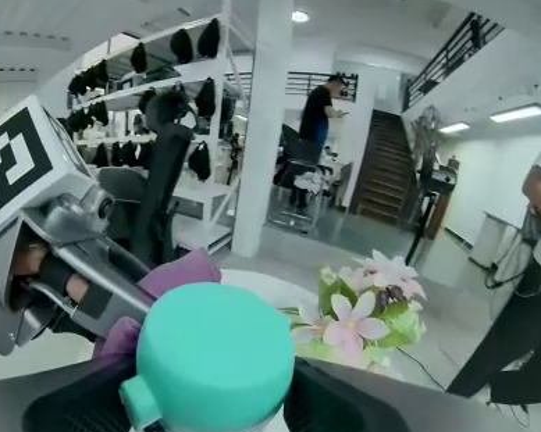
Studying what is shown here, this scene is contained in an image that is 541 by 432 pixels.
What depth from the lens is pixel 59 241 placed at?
0.075m

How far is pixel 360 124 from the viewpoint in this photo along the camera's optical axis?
3556 millimetres

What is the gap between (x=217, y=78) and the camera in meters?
1.293

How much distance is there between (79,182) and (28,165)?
0.121 feet

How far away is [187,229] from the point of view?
1967 mm

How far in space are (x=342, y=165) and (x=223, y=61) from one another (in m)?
2.733

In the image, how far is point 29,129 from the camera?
6.5 centimetres

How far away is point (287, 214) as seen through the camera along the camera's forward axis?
8.333 feet

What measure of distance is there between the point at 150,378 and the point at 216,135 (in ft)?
4.899

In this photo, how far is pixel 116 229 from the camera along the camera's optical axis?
1049 millimetres

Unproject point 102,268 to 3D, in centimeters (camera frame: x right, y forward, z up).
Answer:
(-9.4, 9.2, -2.8)

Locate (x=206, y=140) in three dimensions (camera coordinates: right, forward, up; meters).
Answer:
(-0.416, 1.399, 0.529)

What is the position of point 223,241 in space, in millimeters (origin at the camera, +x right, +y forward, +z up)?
(-461, 2047, -243)

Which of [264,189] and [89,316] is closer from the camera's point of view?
[89,316]

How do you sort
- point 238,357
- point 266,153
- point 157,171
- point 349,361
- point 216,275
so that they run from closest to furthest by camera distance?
1. point 238,357
2. point 216,275
3. point 349,361
4. point 157,171
5. point 266,153

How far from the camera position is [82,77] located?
162.0 cm

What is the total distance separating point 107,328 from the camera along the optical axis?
0.269ft

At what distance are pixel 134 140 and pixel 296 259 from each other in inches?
74.47

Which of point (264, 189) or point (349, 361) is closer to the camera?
point (349, 361)

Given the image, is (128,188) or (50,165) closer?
(50,165)

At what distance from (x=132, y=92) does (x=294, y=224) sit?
6.492 feet

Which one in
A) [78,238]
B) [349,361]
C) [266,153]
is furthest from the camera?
[266,153]

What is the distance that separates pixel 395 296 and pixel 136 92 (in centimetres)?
208.4
